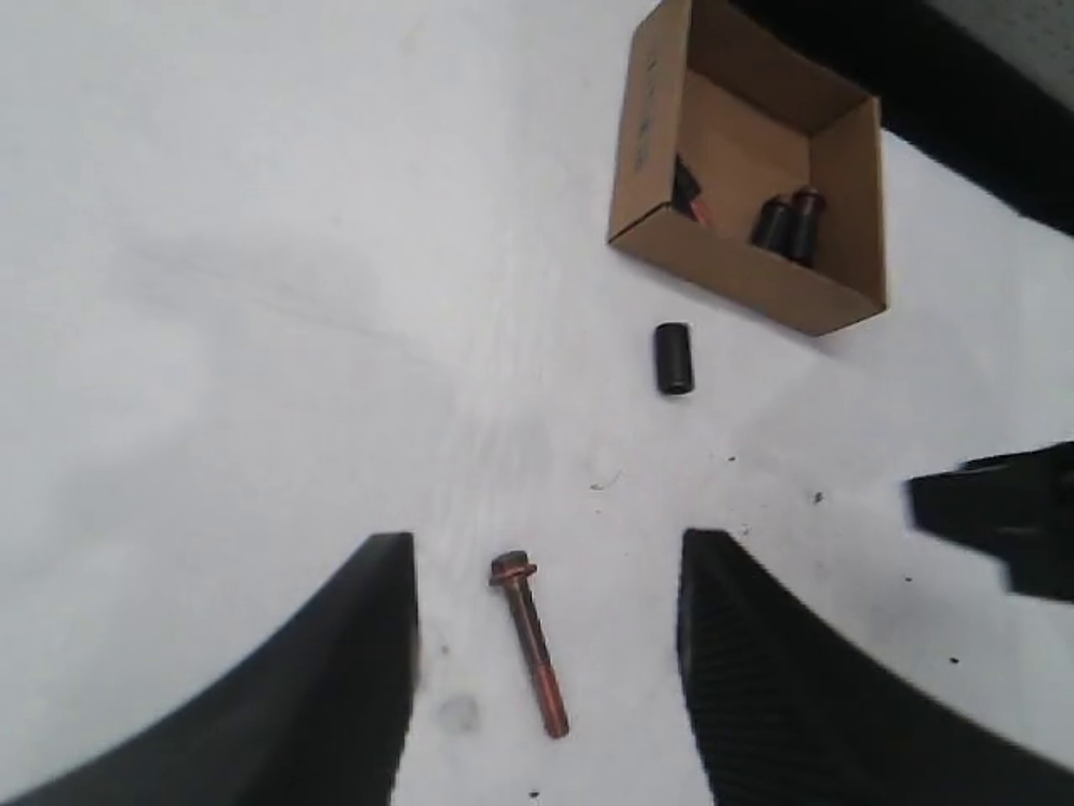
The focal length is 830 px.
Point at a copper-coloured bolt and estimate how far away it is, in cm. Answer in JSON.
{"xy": [532, 645], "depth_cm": 32.7}
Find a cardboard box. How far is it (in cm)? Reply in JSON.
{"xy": [747, 286], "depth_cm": 44.2}
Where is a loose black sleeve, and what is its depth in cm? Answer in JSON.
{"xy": [672, 356], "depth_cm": 40.7}
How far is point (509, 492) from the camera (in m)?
0.354
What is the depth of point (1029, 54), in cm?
61.5
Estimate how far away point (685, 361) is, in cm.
40.8
